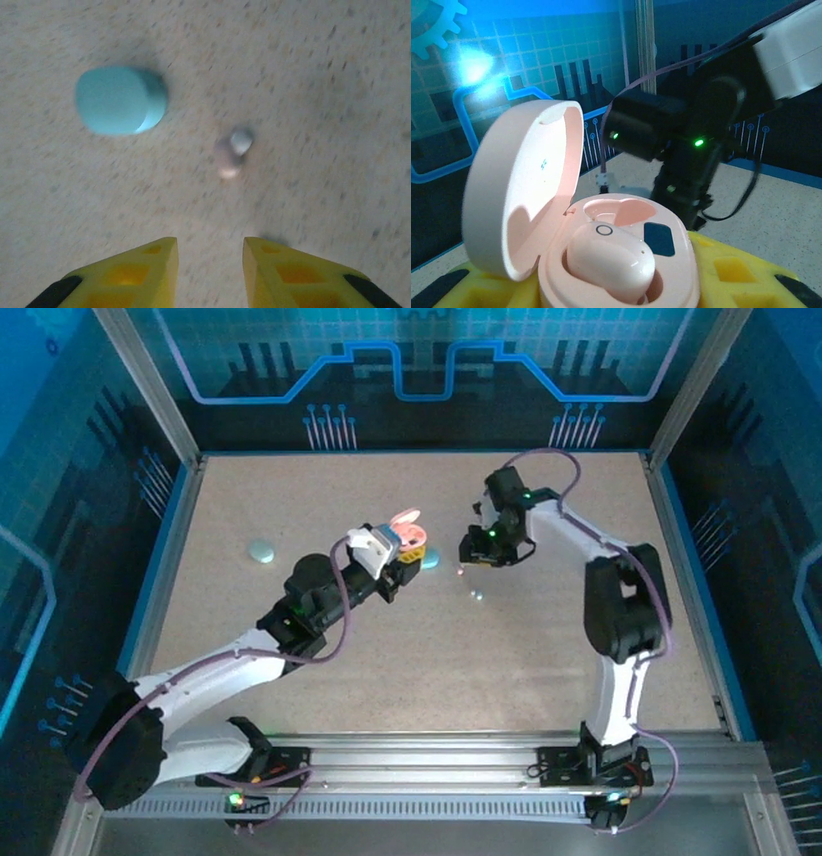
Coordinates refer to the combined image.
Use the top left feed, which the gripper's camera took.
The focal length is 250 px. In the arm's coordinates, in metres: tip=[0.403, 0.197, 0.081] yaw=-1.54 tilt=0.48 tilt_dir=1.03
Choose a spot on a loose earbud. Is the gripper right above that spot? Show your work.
Loose earbud: pixel (229, 155)
Spot straight below the gripper: (253, 192)
Offset right in the image ≈ -0.015 m
Offset up in the image ≈ 0.022 m
Image right, in the arm's axes = (cos(yaw), sin(yaw)) = (cos(-1.54), sin(-1.54)) = (0.031, -1.000)
Image up, in the arm's axes = (-sin(yaw), cos(yaw)) = (1.000, 0.031)
Move = offset right * image right + offset up * image up = -0.015 * (0.031, -1.000) + 0.022 * (1.000, 0.031) = (0.022, 0.016) m
New position = tip + move = (0.403, 0.197) + (0.022, 0.016) = (0.425, 0.213) m
Length of the move = sqrt(0.022^2 + 0.016^2) = 0.027 m
Lined up (within 0.02 m)? 0.027 >= 0.02, so no
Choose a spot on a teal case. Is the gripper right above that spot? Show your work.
Teal case: pixel (121, 100)
Spot straight below the gripper: (253, 192)
Offset right in the image ≈ -0.072 m
Offset up in the image ≈ 0.055 m
Image right, in the arm's axes = (cos(yaw), sin(yaw)) = (cos(-1.54), sin(-1.54)) = (0.031, -1.000)
Image up, in the arm's axes = (-sin(yaw), cos(yaw)) = (1.000, 0.031)
Move = offset right * image right + offset up * image up = -0.072 * (0.031, -1.000) + 0.055 * (1.000, 0.031) = (0.053, 0.074) m
New position = tip + move = (0.403, 0.197) + (0.053, 0.074) = (0.456, 0.271) m
Length of the move = sqrt(0.053^2 + 0.074^2) = 0.091 m
Lined up (within 0.02 m)? 0.091 >= 0.02, so no
